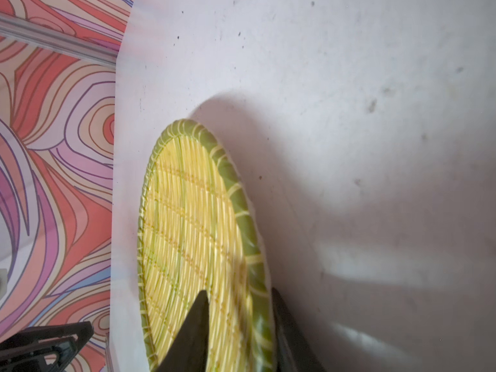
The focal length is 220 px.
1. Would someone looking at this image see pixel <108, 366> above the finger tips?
No.
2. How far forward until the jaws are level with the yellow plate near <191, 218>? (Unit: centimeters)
5.2cm.
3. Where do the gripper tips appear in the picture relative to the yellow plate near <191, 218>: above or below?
Below.
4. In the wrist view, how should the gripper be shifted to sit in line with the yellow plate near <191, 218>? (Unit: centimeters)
Left: 3.4cm / up: 0.4cm.
